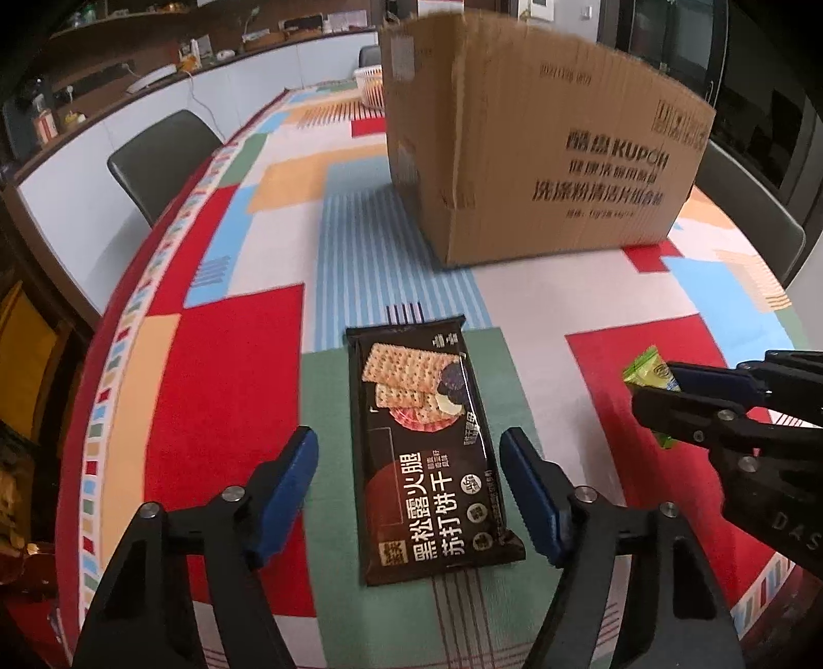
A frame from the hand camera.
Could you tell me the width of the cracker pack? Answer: about 5.7 centimetres
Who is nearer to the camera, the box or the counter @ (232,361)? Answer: the box
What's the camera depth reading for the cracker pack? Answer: about 12.0 centimetres
